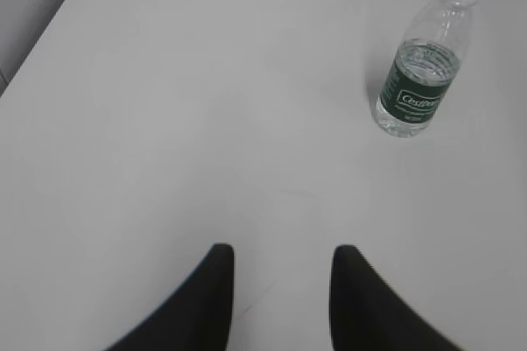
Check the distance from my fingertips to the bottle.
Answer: 31.7 centimetres.
